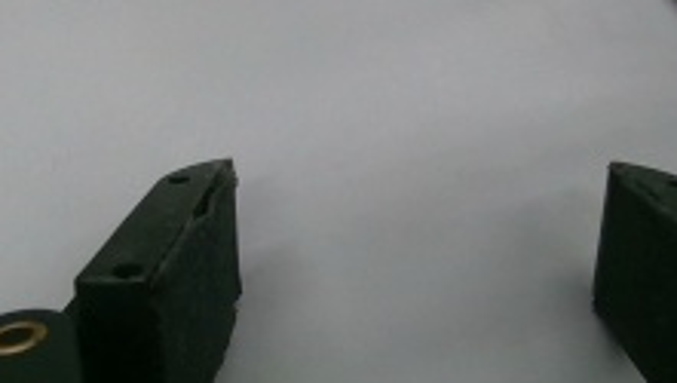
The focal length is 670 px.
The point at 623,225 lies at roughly 8.7 centimeters from the camera.
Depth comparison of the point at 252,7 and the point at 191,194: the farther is the point at 252,7.
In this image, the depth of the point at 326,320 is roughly 10.7 centimeters.
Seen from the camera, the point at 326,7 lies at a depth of 13.8 centimeters.
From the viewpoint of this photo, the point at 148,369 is 6.6 centimeters away.
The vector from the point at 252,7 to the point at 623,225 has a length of 8.7 centimeters.
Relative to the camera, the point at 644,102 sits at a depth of 12.5 centimeters.
